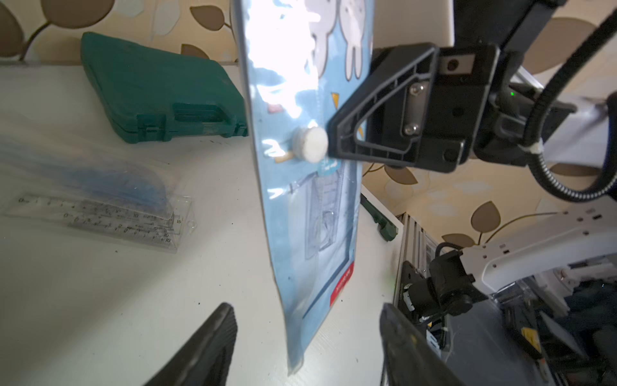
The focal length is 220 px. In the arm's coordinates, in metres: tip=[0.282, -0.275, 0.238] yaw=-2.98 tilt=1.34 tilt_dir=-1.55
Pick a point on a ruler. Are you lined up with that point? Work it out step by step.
Ruler: pixel (127, 224)
Where the gripper would land if lowered vertically: (289, 327)
Offset right in the image ~ -0.142 m
Offset up in the image ~ 0.142 m
Image right, in the arm's axes = (cos(yaw), sin(yaw)) = (cos(-2.98), sin(-2.98)) = (-0.987, -0.161)
Image up, in the arm's axes = (-sin(yaw), cos(yaw)) = (0.161, -0.987)
Move = offset right * image right + offset up * image up = -0.142 * (-0.987, -0.161) + 0.142 * (0.161, -0.987) = (0.163, -0.117) m
New position = tip + move = (0.282, -0.275) + (0.163, -0.117) = (0.445, -0.392) m
Length of the move = sqrt(0.163**2 + (-0.117)**2) = 0.201 m
Lined up (within 0.02 m)? 0.201 >= 0.02, so no
